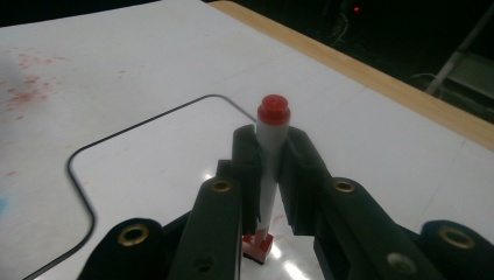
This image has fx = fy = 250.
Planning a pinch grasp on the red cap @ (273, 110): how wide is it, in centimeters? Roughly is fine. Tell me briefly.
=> The breadth of the red cap @ (273, 110) is about 1 cm.
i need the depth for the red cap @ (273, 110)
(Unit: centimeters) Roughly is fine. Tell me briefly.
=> The red cap @ (273, 110) has a depth from the camera of 9 cm.
